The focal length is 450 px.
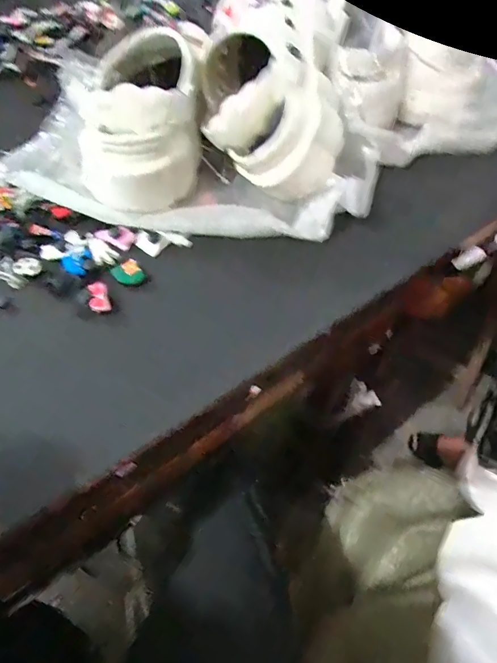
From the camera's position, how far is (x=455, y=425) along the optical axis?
1135 mm

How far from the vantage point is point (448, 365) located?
110.1 centimetres

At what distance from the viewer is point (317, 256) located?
0.52 meters

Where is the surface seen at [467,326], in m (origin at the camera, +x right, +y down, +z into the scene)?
(0.519, -0.013, 1.068)

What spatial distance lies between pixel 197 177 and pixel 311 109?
0.396 feet

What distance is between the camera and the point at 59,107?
17.50 inches

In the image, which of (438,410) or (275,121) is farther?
(438,410)

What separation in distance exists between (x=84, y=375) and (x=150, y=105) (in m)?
0.23

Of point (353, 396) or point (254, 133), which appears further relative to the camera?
point (353, 396)

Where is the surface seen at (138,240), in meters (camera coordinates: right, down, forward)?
(-0.101, -0.083, 0.412)

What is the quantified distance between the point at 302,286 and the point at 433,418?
79.5cm

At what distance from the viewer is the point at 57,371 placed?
383 millimetres

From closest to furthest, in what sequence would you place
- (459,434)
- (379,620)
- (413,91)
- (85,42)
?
(413,91) < (379,620) < (85,42) < (459,434)

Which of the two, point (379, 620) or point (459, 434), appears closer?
point (379, 620)

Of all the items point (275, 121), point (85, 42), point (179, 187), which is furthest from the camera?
point (85, 42)

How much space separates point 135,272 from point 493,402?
3.001ft

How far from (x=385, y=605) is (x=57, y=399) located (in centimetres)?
48.5

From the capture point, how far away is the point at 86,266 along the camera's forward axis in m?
0.39

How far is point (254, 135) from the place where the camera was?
38.6cm

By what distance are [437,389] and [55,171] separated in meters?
0.99

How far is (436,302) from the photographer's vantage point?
1.660 feet

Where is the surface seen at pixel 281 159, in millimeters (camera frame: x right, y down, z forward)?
(29, -150, 393)

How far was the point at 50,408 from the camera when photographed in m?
0.39
